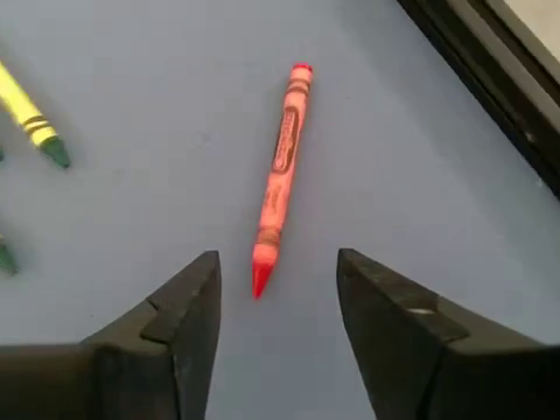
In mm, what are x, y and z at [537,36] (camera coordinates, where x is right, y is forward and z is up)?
(93, 147, 63)

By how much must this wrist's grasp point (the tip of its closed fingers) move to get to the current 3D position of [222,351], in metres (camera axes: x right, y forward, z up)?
(-0.019, 0.018, -0.030)

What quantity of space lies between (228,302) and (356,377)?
0.162ft

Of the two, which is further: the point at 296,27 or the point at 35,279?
the point at 296,27

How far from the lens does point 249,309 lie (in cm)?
13.2

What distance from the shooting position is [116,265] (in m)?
0.131

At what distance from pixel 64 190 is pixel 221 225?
6.1cm

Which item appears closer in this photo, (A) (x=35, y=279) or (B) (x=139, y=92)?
(A) (x=35, y=279)

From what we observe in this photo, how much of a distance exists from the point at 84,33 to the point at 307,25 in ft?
0.312

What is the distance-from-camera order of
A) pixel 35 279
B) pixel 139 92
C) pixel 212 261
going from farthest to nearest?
pixel 139 92
pixel 35 279
pixel 212 261

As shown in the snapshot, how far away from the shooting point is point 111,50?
6.01 inches

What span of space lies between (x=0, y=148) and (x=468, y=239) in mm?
180

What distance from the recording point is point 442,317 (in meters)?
0.070

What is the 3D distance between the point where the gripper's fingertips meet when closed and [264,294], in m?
0.027

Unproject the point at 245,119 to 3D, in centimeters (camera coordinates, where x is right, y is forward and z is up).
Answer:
(-1.4, 15.0, 3.6)

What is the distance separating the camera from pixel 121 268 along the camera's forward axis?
131 mm

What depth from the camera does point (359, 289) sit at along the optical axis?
9.1 centimetres

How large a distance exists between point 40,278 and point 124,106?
72 millimetres

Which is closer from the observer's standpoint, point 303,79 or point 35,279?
point 35,279

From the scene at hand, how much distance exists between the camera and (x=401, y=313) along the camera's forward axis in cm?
7.2

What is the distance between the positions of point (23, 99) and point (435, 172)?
16.1 cm

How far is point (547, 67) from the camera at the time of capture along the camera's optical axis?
14.6 centimetres

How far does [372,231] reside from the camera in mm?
143

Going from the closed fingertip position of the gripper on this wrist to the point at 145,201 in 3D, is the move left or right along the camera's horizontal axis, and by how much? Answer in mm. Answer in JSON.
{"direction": "left", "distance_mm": 50}

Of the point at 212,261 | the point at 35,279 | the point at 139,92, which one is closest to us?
the point at 212,261

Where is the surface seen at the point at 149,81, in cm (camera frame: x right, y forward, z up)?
(-5.3, 15.1, 5.3)

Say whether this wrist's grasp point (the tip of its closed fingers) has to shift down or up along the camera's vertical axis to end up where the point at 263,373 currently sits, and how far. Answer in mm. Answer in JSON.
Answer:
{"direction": "down", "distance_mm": 36}
